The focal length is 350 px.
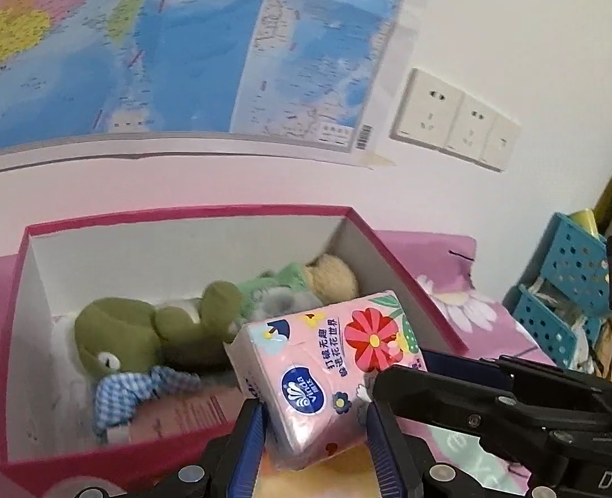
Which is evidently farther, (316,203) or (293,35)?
(316,203)

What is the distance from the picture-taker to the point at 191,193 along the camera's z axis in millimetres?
309

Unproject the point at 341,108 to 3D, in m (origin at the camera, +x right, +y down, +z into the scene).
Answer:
(0.033, -0.142, 0.326)

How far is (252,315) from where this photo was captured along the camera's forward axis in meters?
0.261

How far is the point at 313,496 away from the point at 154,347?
135mm

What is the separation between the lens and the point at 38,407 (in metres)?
0.150

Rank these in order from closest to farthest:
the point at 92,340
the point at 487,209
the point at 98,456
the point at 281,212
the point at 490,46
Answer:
the point at 98,456
the point at 92,340
the point at 281,212
the point at 490,46
the point at 487,209

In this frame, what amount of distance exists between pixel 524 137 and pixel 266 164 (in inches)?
16.77

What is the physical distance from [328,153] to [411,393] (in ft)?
0.936

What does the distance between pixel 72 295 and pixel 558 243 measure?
0.902m

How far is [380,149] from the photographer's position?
0.376 meters

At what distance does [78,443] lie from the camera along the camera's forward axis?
0.525 ft

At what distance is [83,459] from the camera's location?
0.098 meters

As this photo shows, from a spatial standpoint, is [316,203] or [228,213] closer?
[228,213]

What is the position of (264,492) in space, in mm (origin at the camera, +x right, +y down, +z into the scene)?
(-22, 117, 138)

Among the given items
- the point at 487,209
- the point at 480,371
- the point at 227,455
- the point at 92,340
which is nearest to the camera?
the point at 227,455

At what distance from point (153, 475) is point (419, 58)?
1.376ft

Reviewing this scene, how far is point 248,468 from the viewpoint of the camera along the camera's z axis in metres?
0.080

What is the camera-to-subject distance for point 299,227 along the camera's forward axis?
315 mm

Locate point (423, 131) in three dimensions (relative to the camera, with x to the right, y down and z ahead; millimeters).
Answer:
(134, -143, 379)

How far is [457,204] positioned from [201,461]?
503mm

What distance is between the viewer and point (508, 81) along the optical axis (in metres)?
0.388

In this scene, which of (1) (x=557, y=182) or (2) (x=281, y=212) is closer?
(2) (x=281, y=212)
